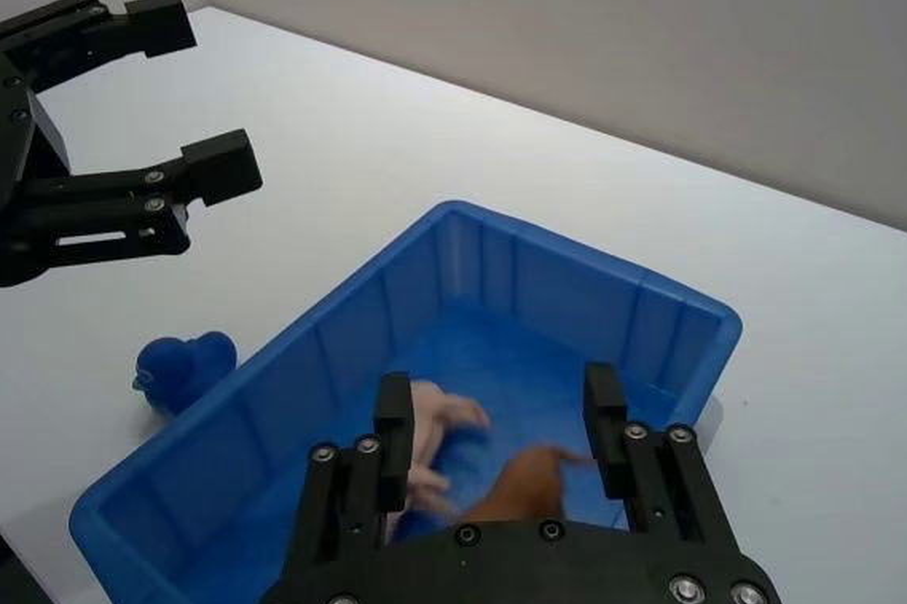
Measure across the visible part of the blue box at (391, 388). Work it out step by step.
Actual size ~ 27.2 cm
Endpoints: (70, 525), (658, 275)
Apparent size = sqrt((658 - 70)**2 + (525 - 275)**2) = 639 px
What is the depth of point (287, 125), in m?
0.595
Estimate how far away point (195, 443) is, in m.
0.258
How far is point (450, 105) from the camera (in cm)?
62.1
